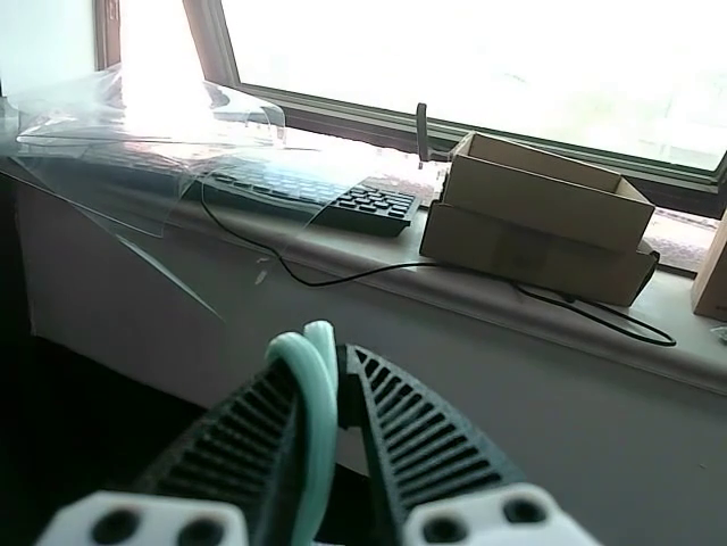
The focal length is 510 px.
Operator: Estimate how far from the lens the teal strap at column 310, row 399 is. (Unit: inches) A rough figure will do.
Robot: 4
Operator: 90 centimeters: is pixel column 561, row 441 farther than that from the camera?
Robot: no
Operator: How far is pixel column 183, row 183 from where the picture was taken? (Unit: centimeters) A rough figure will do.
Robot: 53
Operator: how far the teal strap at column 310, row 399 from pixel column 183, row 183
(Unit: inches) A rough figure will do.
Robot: 19
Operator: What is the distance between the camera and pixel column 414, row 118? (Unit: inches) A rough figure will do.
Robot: 38
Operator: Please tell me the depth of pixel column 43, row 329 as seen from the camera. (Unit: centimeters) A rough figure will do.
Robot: 76
